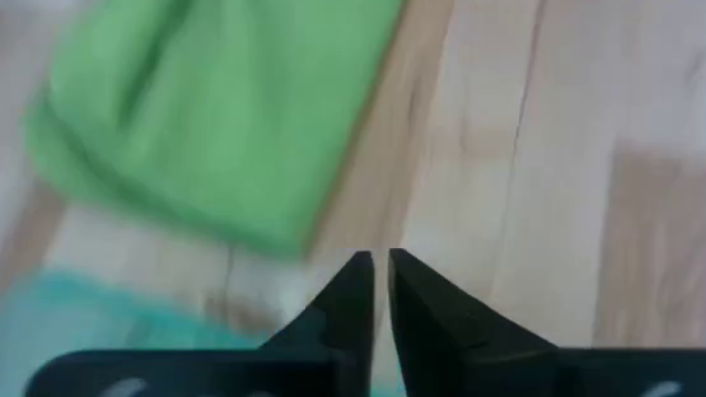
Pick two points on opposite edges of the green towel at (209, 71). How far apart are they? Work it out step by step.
Physical span ≈ 16.4 cm
Opposite edges: (69, 34), (360, 112)
Span in pixels = √((360 - 69)² + (112 - 34)²) = 301 px
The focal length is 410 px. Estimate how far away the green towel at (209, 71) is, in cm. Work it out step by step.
Depth = focal length × physical span / span in pixels = 410 × 16.4 / 301 = 22.3 cm
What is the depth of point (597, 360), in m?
0.034
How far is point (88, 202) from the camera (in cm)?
21.9
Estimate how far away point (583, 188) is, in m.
0.194
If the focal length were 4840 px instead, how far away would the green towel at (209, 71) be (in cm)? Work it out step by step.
Depth = focal length × physical span / span in pixels = 4840 × 16.4 / 301 = 263.7 cm
